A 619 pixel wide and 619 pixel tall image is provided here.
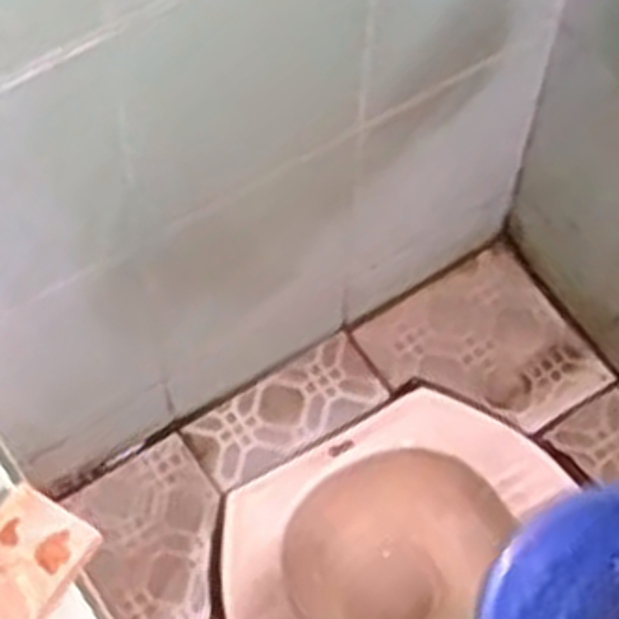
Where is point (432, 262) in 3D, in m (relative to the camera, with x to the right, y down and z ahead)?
(0.133, -0.050, 1.447)

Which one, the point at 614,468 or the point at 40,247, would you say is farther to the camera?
the point at 614,468

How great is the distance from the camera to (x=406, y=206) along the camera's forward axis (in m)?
1.330

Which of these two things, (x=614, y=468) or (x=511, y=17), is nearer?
(x=511, y=17)

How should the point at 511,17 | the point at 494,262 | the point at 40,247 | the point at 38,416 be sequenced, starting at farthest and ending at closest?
the point at 494,262 > the point at 38,416 > the point at 511,17 > the point at 40,247

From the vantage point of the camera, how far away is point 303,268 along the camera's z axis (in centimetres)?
132.7

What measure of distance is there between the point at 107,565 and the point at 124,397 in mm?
164

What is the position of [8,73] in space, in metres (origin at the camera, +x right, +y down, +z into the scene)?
(-0.184, -0.144, 0.806)

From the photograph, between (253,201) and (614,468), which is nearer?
(253,201)

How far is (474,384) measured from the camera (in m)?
1.394

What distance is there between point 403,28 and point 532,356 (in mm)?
471

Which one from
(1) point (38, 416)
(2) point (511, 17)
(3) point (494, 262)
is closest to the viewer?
(2) point (511, 17)

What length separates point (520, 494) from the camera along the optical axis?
1.320m

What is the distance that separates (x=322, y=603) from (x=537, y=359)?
33.9 cm

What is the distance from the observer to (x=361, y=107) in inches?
43.12

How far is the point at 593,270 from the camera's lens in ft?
4.302

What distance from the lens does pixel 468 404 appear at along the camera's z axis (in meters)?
1.372

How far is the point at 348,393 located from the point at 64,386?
299mm

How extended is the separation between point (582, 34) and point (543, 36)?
0.038 meters

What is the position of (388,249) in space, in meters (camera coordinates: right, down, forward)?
(0.081, -0.062, 1.382)

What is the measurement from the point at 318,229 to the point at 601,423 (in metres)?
0.365

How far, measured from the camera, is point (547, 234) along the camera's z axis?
1.374 m

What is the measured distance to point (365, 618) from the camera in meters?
1.366
